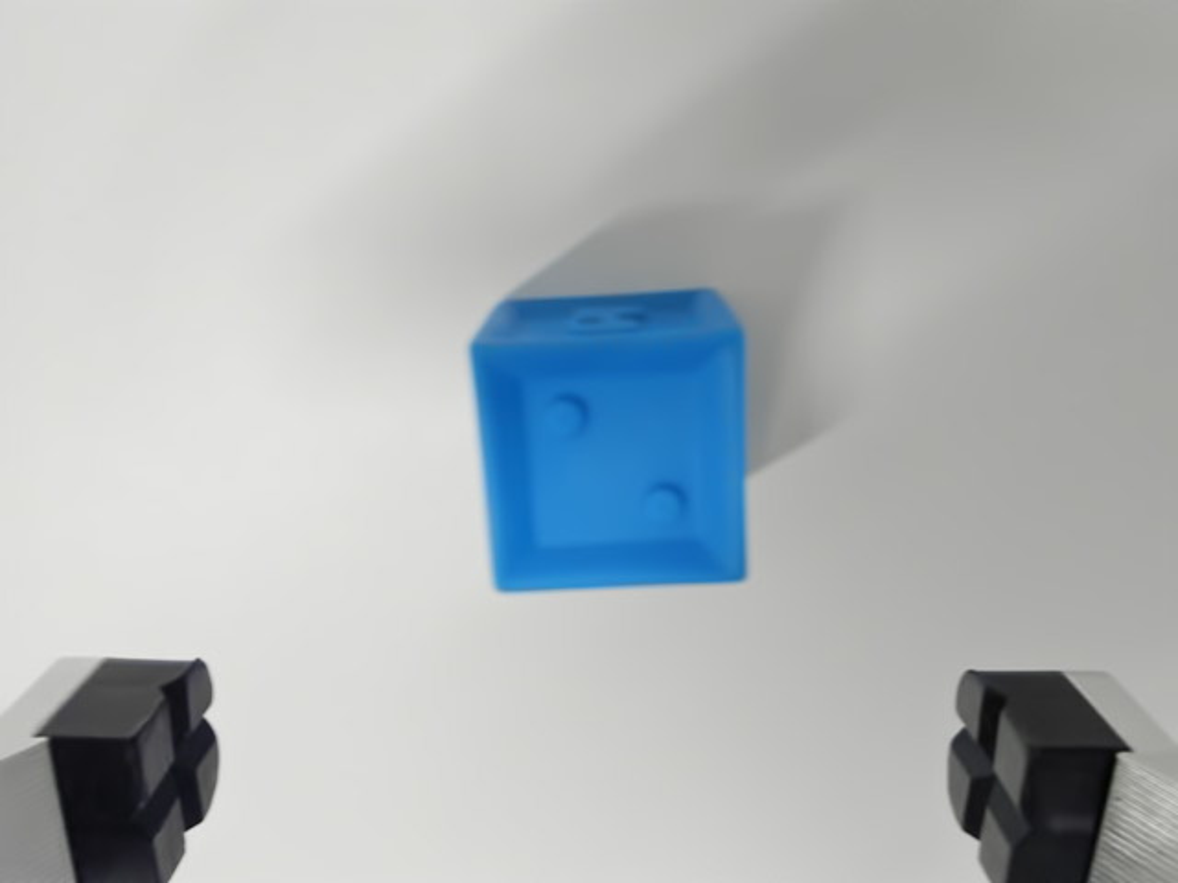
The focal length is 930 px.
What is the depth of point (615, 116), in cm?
21.9
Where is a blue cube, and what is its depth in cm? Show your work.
Position in the image: (612, 394)
Edge pixels: (483, 445), (744, 433)
Size in pixels = √((744 - 483)² + (445 - 433)²) = 261 px
True size ≈ 5.3 cm
Depth = focal length × true size / size in pixels = 930 × 5.3 / 261 = 18.9 cm
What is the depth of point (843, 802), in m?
0.275
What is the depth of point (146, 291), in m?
0.231
